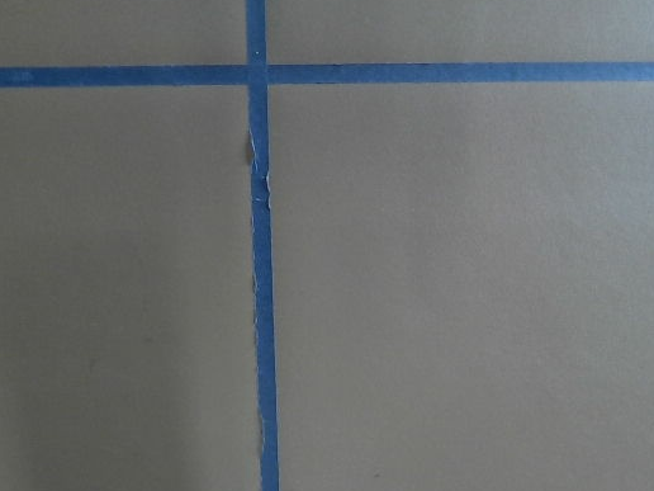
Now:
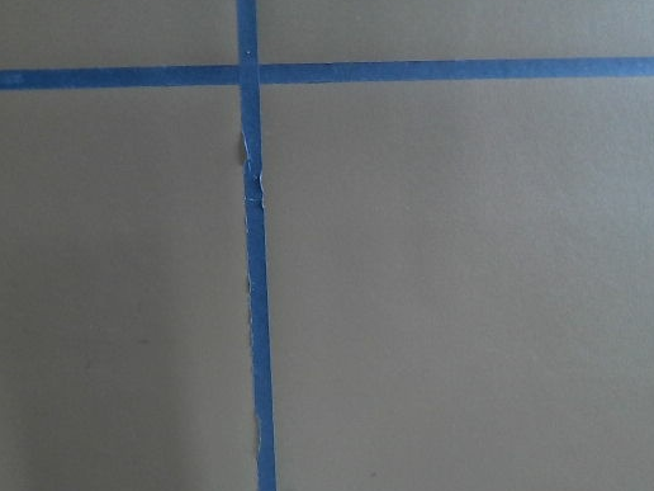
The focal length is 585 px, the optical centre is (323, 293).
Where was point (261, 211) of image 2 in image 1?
[268, 211]
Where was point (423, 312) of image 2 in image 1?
[429, 314]
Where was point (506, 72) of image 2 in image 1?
[513, 76]
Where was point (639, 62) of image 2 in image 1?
[646, 67]
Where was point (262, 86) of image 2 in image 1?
[271, 87]
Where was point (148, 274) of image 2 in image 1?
[154, 273]
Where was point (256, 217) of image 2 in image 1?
[263, 217]
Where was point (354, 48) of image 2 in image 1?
[362, 50]
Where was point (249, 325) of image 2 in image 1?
[254, 325]
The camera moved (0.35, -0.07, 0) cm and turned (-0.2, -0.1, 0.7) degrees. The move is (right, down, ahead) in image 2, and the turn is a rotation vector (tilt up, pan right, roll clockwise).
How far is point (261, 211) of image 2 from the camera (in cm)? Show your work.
Same point in image 1: (268, 211)
Lens distortion: small
With the camera's turn undone = (268, 211) rotated by (0.2, 0.1, -0.7) degrees = (268, 210)
Disparity in x = 268 - 261 = 7 px, too small to triangulate
Depth ≈ 31.8 cm
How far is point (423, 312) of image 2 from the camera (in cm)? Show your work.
Same point in image 1: (429, 314)
Lens distortion: small
With the camera's turn undone = (429, 314) rotated by (0.2, 0.1, -0.7) degrees = (430, 311)
Disparity in x = 430 - 423 = 7 px, too small to triangulate
Depth ≈ 32.9 cm
